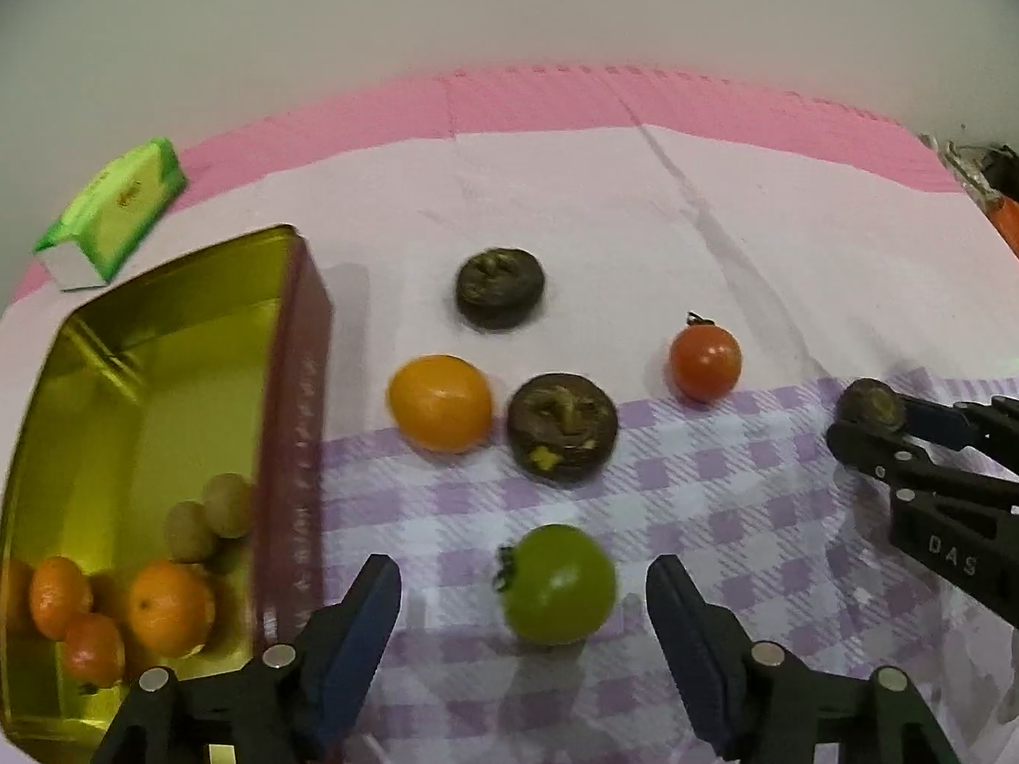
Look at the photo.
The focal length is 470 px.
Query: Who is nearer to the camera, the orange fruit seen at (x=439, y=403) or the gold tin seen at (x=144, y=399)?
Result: the orange fruit
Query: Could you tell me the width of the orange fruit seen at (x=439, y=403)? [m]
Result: 0.039 meters
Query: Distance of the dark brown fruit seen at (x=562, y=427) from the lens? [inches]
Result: 6.2 inches
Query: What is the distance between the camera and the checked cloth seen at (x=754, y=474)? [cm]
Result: 17.5 centimeters
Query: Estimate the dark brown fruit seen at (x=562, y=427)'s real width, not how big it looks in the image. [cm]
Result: 4.0 centimeters
